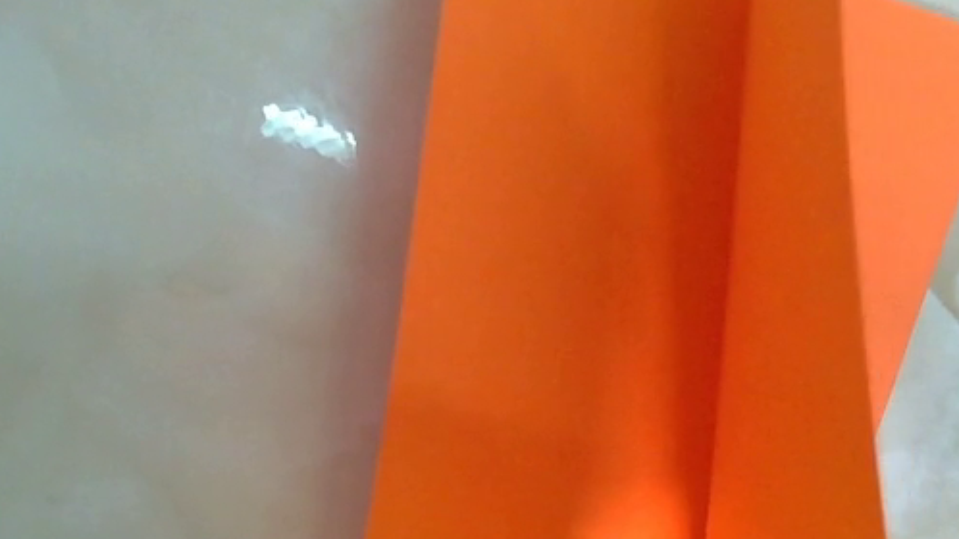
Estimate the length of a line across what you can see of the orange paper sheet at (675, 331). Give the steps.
Real size ≈ 5.7 cm
Edge pixels: (396, 360), (857, 313)
Size in pixels = √((857 − 396)² + (360 − 313)²) = 463 px
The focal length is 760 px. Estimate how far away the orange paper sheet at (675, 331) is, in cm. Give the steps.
Depth = focal length × real size / size in pixels = 760 × 5.7 / 463 = 9.4 cm
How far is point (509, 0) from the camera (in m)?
0.08
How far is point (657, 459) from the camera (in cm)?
10.6
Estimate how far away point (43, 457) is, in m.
0.07
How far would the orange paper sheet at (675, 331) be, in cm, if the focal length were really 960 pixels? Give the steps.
Depth = focal length × real size / size in pixels = 960 × 5.7 / 463 = 11.8 cm
